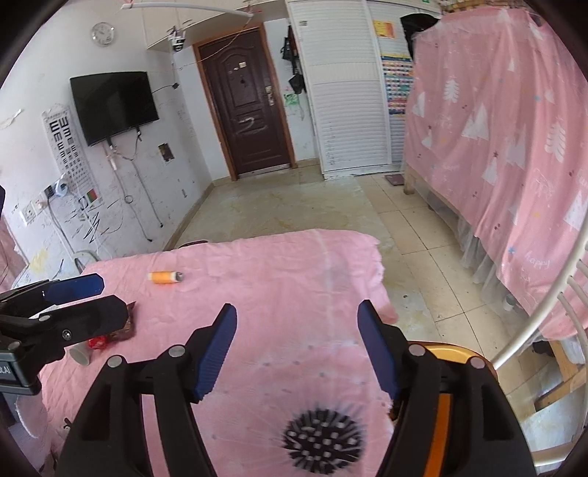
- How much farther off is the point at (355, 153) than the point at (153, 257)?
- Roughly 180.5 centimeters.
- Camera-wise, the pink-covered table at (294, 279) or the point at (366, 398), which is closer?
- The point at (366, 398).
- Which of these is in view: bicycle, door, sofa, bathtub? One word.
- Door
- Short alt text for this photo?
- Gripper over a table in a room
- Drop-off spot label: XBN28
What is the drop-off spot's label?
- The drop-off spot's label is XBN28.
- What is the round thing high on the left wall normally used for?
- Telling the time
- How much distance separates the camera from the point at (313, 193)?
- Roughly 211.6 centimeters.
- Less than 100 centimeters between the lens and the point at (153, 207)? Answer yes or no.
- No.
